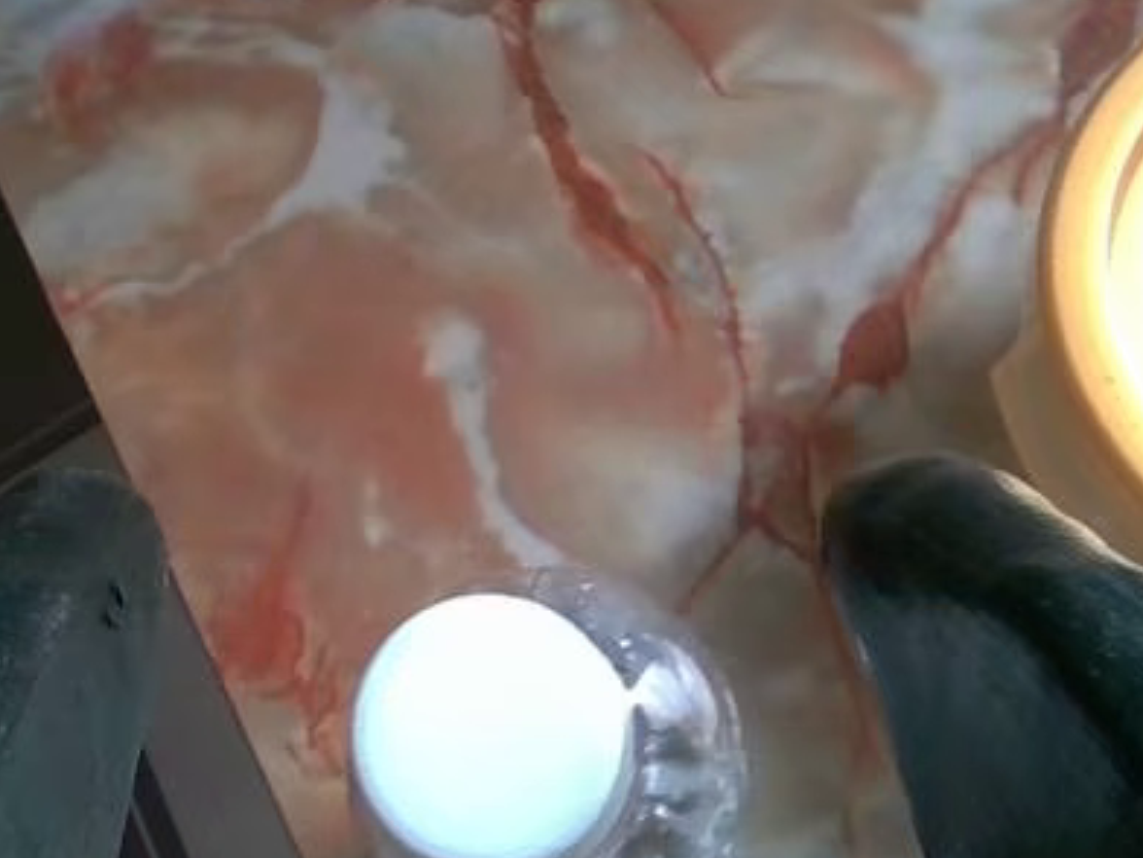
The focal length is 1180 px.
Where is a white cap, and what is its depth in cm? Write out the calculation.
Position in the image: (491, 716)
Endpoints: (354, 733), (628, 733)
Span in pixels = 628 - 354 = 274 px
True span: about 2.7 cm
Distance from the camera = focal length * true span / span in pixels = 1180 * 2.7 / 274 = 11.6 cm
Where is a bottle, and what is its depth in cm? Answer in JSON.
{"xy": [549, 768], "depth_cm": 11.4}
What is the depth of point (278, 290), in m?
0.305
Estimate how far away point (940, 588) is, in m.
0.081
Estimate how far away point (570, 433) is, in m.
0.270
